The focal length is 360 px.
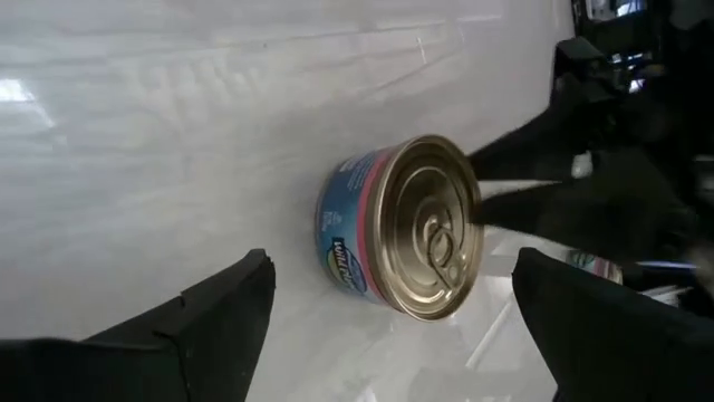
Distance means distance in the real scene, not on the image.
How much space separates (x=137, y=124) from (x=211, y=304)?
0.282 feet

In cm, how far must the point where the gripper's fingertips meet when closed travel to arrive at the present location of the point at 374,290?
5.2

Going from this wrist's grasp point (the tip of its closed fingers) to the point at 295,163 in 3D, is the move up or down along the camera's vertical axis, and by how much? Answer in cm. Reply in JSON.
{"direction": "up", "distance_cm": 3.8}

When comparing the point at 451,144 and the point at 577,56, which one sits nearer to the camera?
the point at 451,144

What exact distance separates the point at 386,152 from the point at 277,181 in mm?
51

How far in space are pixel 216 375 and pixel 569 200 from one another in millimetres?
160

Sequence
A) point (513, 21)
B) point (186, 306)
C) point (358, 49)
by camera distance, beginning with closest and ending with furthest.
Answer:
point (186, 306) → point (358, 49) → point (513, 21)

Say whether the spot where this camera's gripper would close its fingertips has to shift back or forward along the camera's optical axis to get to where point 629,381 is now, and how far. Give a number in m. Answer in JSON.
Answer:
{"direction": "back", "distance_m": 0.044}

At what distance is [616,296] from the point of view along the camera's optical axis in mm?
72

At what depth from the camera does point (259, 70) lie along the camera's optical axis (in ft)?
0.52

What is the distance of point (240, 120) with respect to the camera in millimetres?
151

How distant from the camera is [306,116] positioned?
0.17 meters

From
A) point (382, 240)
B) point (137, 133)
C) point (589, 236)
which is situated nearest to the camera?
point (137, 133)

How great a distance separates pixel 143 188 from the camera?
0.12 meters

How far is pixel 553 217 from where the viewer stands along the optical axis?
17.0cm

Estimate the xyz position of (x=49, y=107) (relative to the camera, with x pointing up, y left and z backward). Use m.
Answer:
(0.029, 0.094, -0.108)

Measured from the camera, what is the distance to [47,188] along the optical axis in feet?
0.35

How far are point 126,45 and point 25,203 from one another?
0.06 metres

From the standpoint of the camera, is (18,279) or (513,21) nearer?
(18,279)

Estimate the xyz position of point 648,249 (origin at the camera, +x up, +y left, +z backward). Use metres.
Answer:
(-0.019, -0.121, -0.150)

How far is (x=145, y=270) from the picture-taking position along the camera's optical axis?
12.4cm

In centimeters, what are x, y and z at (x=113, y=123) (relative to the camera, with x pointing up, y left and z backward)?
(2.7, 8.2, -11.9)

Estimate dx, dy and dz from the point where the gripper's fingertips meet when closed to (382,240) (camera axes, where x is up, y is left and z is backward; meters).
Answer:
(0.004, 0.001, -0.039)

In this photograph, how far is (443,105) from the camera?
26.3 cm

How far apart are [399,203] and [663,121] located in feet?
0.42

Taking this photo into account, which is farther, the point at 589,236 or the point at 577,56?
the point at 577,56

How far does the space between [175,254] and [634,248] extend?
188 mm
